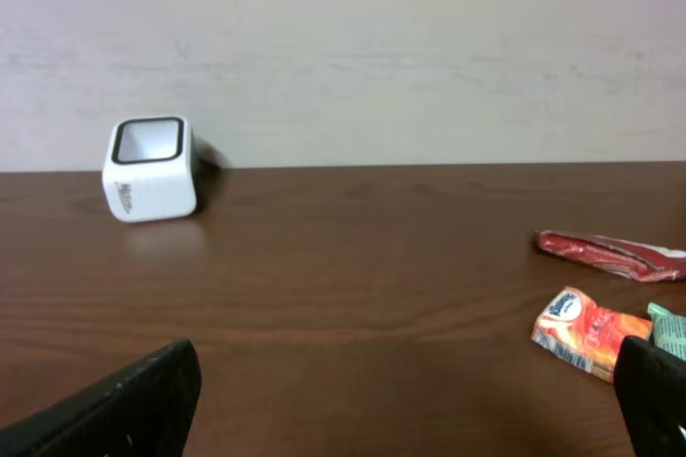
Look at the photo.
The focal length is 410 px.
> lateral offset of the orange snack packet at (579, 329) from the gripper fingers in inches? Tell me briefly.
5.2 inches right, approximately.
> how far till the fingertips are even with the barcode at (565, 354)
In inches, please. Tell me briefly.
6.6 inches along the approach axis.
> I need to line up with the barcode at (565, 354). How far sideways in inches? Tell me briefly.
For the barcode at (565, 354): 4.8 inches right.
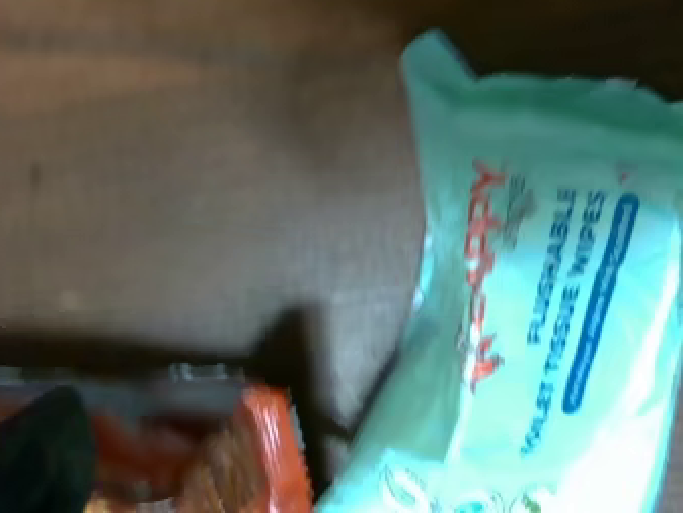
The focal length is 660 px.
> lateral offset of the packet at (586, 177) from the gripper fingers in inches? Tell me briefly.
1.5 inches right, approximately.
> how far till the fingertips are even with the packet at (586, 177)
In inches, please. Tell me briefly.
1.7 inches along the approach axis.
